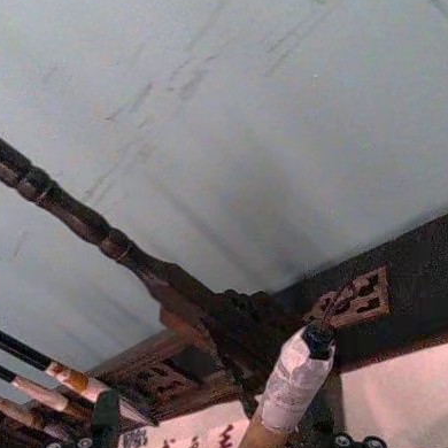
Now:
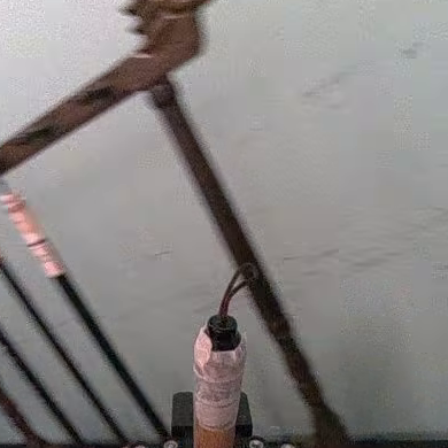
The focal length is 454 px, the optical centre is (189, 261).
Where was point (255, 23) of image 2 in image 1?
out of view
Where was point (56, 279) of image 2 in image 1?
out of view
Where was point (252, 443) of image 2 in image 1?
on the gripper
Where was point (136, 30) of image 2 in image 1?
out of view
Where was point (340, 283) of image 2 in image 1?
[179, 120]
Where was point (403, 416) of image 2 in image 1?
[319, 243]
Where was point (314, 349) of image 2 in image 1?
[198, 208]
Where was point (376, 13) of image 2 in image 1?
out of view
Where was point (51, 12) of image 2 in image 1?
out of view
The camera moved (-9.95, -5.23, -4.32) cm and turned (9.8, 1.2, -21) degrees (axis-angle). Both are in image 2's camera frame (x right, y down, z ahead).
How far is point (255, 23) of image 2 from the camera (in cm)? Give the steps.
Match in image 1: out of view, so can't triangulate
Depth: about 26.2 cm
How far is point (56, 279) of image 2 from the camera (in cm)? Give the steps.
Match in image 1: out of view, so can't triangulate
Depth: about 24.9 cm
